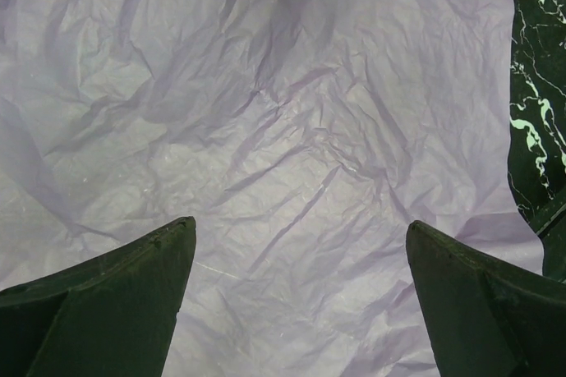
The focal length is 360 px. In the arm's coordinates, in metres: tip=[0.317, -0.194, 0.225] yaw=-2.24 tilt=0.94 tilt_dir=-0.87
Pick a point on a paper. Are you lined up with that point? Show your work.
Paper: at (283, 110)
Spot straight below the gripper: (247, 207)
Gap right in the picture ~ 0.034 m
Gap up in the picture ~ 0.096 m
Picture right, in the arm's axes = (cos(yaw), sin(yaw)) = (cos(-2.24), sin(-2.24)) = (-0.620, -0.784)
Picture up, in the arm's axes = (-sin(yaw), cos(yaw)) = (0.784, -0.620)
Move = gap right * picture right + gap up * picture up = 0.034 * (-0.620, -0.784) + 0.096 * (0.784, -0.620) = (0.054, -0.086) m
Target = tip + move = (0.317, -0.194) + (0.054, -0.086) = (0.371, -0.280) m
Distance to move = sqrt(0.054**2 + (-0.086)**2) = 0.102 m
Lined up (within 0.02 m)? 0.102 >= 0.02, so no
